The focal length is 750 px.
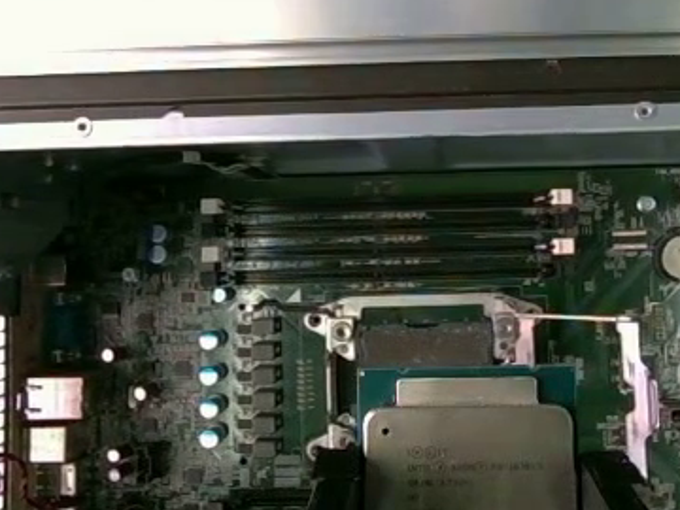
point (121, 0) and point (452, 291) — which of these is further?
point (121, 0)

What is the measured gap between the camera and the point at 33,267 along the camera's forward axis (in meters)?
0.324

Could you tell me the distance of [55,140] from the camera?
0.629 feet

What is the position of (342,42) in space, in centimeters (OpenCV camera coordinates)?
(0.1, -10.0, 34.8)

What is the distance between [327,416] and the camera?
12.87 inches

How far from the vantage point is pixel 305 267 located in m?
0.334

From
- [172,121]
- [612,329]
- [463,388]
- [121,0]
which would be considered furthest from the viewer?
[121,0]

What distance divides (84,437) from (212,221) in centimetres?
10.5

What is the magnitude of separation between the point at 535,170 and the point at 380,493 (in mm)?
197

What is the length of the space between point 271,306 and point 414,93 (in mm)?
175

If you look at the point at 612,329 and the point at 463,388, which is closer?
the point at 463,388

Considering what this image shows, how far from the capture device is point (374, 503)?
0.158 m

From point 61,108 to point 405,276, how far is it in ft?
0.569

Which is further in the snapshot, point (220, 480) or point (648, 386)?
point (220, 480)

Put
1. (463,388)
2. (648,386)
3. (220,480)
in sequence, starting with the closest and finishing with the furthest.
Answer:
(463,388), (648,386), (220,480)

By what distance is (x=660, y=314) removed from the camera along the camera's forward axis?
0.314 meters

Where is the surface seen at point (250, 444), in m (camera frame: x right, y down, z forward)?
(-0.038, 0.082, 0.337)

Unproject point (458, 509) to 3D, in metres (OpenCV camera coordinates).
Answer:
(0.024, 0.052, 0.155)

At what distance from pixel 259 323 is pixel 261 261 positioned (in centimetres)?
2.7

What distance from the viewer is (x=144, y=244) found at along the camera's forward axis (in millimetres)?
344

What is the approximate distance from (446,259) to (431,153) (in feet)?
0.195

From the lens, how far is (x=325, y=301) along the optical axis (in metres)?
0.333

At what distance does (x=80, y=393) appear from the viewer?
12.53 inches
